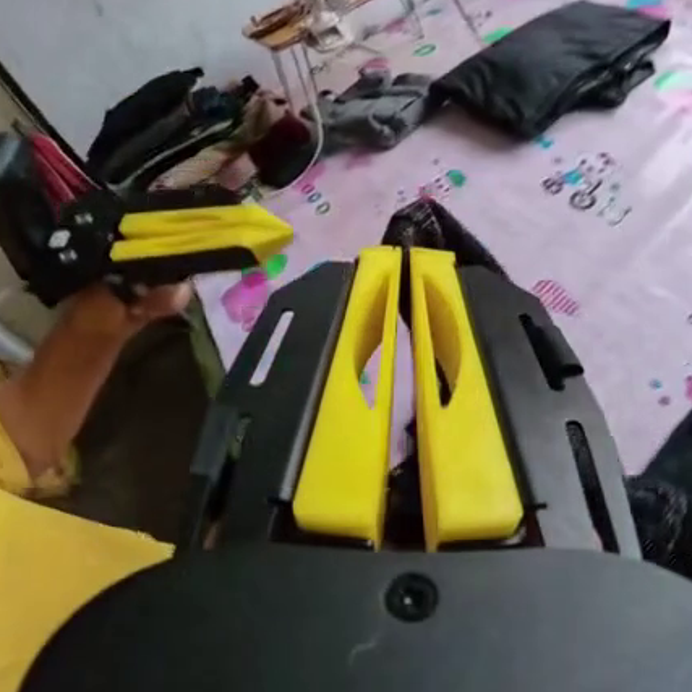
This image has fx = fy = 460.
distance camera the spot at pixel (564, 311)
I need it in centimetres.
It's about 73.2 centimeters away.
Which one is more distant from the lens: the spot at pixel (193, 174) or the spot at pixel (289, 425)?
the spot at pixel (193, 174)
What distance separates the spot at pixel (676, 5) from the camera, in centimetres?
101.2 centimeters or so.
Looking at this photo, what's the depth of the spot at pixel (525, 166), in centimetres?
Depth: 94.8 centimeters.
please estimate depth for the spot at pixel (240, 308)
I need it in centimetres.
Looks like 111.2 centimeters.
